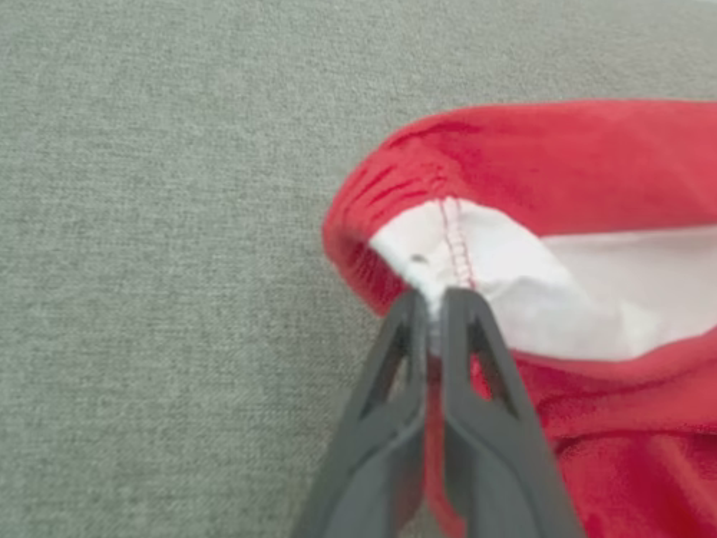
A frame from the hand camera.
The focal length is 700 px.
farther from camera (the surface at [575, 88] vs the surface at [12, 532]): The surface at [575, 88].
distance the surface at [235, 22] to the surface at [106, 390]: 14.8 centimetres.
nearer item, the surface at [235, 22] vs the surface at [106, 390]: The surface at [106, 390].
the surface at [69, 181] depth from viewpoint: 18.3 centimetres.
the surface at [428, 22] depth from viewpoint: 27.7 centimetres.
